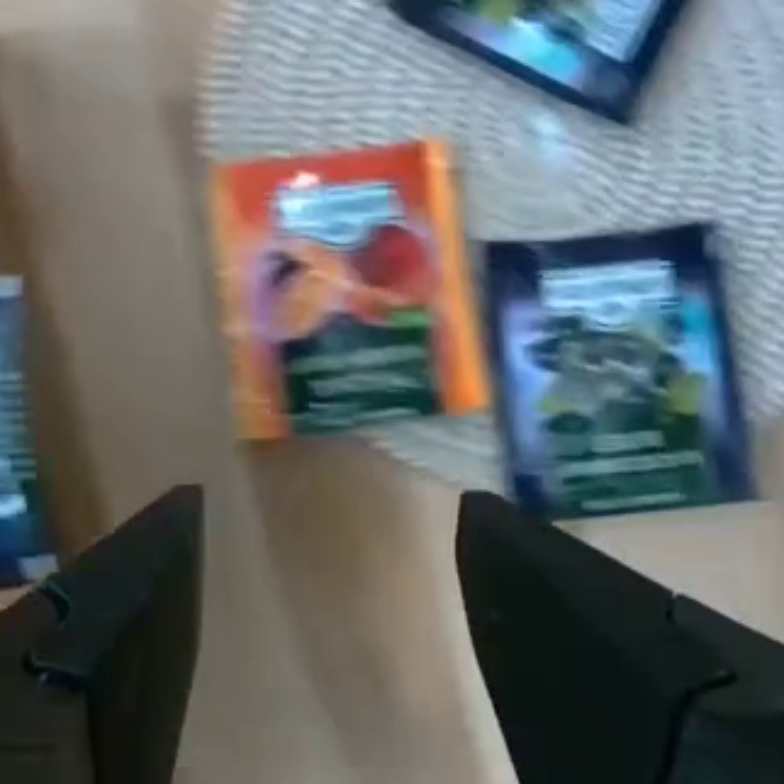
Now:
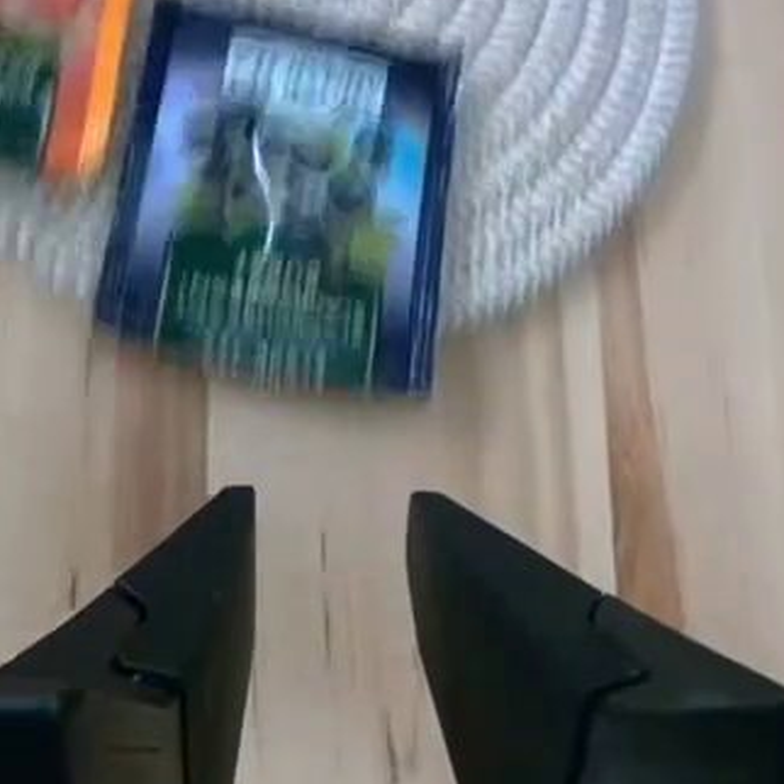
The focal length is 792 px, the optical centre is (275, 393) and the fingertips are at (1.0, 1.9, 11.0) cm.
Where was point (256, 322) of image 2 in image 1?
[621, 485]
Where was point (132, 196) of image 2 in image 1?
[508, 415]
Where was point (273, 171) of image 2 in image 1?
[602, 369]
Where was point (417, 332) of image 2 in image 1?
[739, 454]
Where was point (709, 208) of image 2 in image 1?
out of view
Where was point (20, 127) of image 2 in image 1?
[418, 391]
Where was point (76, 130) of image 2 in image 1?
[457, 380]
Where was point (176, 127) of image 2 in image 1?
[521, 356]
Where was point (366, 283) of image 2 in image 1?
[692, 432]
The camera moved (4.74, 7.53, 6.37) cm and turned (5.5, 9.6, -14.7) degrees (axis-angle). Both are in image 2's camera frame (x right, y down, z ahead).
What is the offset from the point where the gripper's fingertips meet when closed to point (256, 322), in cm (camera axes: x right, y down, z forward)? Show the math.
Same point in image 1: (621, 485)
Lens distortion: small
Corrected for the turn = (621, 485) rotated by (-5.5, -9.6, 14.7) degrees = (437, 622)
Parallax in y = 622 - 322 = 300 px
Pixels from centre = 622 - 393 = 229 px
Depth = (focal length × move down - pixels from centre × move ahead) / parallax = (792 × 7.53 - 229 × 6.37) / 300 = (5963.76 - 1458.73) / 300 = 4505.03 / 300 = 15.0 cm
Right of the camera = (x - centre x) × depth / focal length = (256 - 275) × 15.0 / 792 = -0.4 cm
Down from the camera = (y - centre y) × depth / focal length = (322 - 393) × 15.0 / 792 = -1.3 cm
Offset = (right, down, depth) - fingertips = (-0.4, -1.3, 15.0) - (1.0, 1.9, 11.0) = (-1.4, -3.2, 4.0) cm
Between the fingers? no
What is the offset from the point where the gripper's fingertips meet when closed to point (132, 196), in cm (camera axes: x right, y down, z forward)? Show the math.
Same point in image 1: (508, 415)
Lens distortion: small
Corrected for the turn = (508, 415) rotated by (-5.5, -9.6, 14.7) degrees = (350, 529)
Parallax in y = 529 - 196 = 333 px
Pixels from centre = 529 - 393 = 136 px
Depth = (focal length × move down - pixels from centre × move ahead) / parallax = (792 × 7.53 - 136 × 6.37) / 333 = (5963.76 - 866.32) / 333 = 5097.44 / 333 = 15.3 cm
Right of the camera = (x - centre x) × depth / focal length = (132 - 275) × 15.3 / 792 = -2.8 cm
Down from the camera = (y - centre y) × depth / focal length = (196 - 393) × 15.3 / 792 = -3.8 cm
Offset = (right, down, depth) - fingertips = (-2.8, -3.8, 15.3) - (1.0, 1.9, 11.0) = (-3.8, -5.7, 4.3) cm
Between the fingers? no
